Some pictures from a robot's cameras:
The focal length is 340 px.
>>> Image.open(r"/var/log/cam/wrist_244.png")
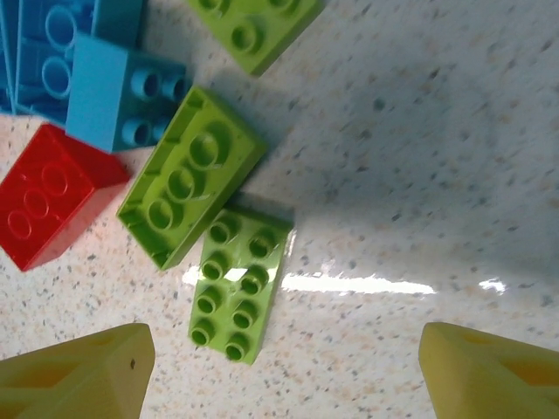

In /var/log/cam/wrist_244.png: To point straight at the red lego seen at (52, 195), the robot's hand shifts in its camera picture up.
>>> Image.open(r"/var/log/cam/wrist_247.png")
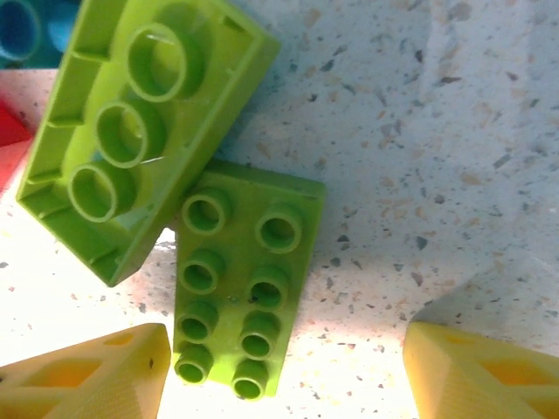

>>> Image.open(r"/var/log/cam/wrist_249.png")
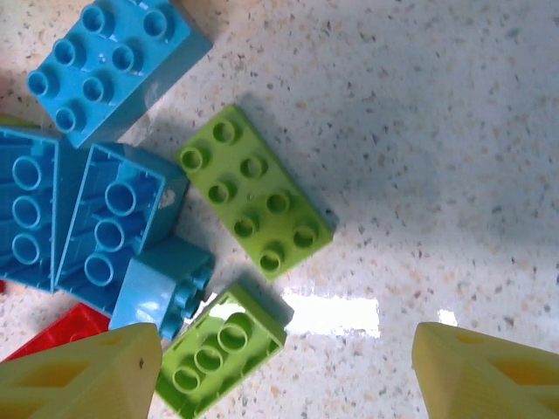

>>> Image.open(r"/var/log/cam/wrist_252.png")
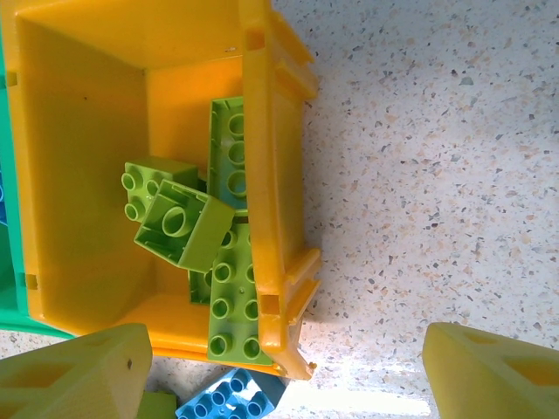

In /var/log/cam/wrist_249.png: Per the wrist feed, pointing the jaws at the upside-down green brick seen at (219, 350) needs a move down.
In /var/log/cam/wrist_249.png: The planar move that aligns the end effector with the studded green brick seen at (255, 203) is 1.1 centimeters to the left and 1.8 centimeters up.
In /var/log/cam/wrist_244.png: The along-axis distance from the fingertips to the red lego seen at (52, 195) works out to 5.6 centimeters.
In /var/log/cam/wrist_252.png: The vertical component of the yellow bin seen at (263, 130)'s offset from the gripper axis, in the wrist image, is 4.6 centimeters up.
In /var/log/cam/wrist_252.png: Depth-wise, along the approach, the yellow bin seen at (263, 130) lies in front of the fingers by 4.6 centimeters.
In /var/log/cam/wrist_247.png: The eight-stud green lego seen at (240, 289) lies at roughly 8.4 centimeters from the camera.
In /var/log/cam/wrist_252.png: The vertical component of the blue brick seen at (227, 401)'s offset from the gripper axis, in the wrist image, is 11.5 centimeters down.
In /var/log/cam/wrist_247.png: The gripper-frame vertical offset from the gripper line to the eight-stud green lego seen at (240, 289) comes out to 1.8 centimeters up.
